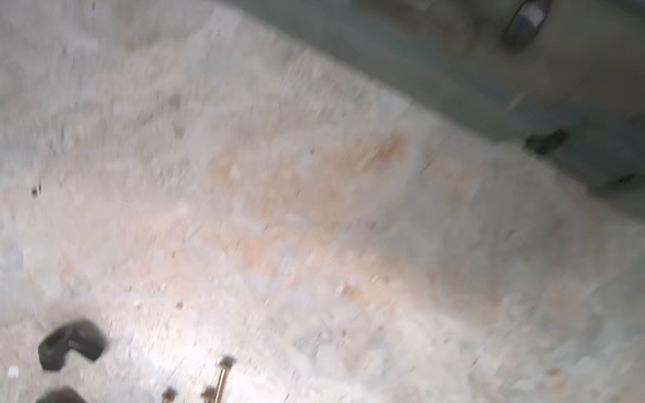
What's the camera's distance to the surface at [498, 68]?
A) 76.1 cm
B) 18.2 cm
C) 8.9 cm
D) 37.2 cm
B)
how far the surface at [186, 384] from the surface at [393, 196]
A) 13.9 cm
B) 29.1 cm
A)
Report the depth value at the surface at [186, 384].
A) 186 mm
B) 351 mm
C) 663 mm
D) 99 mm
A)
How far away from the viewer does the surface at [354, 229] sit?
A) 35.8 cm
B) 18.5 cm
B)
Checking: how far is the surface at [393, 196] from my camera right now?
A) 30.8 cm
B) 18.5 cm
B)
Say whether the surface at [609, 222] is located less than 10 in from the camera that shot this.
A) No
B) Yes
B)
